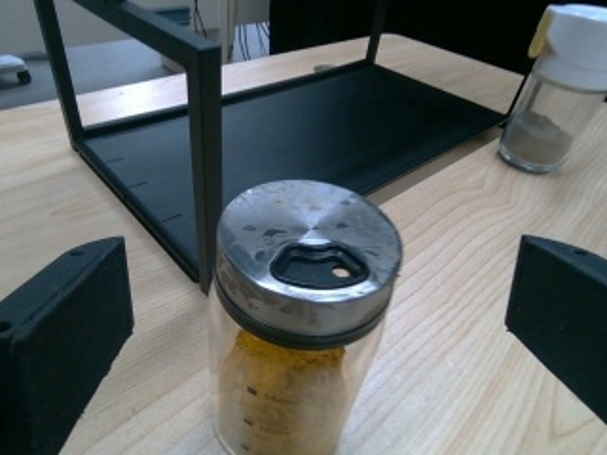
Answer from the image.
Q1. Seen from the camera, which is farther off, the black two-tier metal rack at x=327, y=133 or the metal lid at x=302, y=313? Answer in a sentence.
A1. The black two-tier metal rack, it's more distant.

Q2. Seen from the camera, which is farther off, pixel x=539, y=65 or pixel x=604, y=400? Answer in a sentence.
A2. Pixel x=539, y=65, it's more distant.

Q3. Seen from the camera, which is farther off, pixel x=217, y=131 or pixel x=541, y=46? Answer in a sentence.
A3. Pixel x=541, y=46, it's more distant.

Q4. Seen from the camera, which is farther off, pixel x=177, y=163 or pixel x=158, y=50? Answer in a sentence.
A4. Pixel x=177, y=163, it's more distant.

